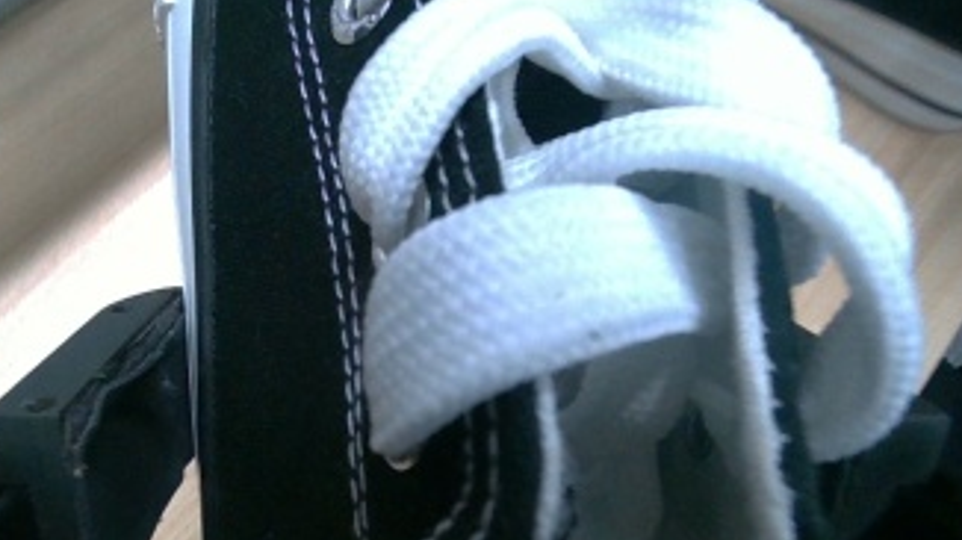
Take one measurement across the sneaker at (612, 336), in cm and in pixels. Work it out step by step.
Actual size: about 8.2 cm
Edge pixels: (199, 336), (919, 336)
Size in the image = 919 - 199 = 720 px
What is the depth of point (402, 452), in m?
0.065
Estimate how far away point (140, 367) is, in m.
0.084
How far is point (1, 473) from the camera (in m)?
0.072
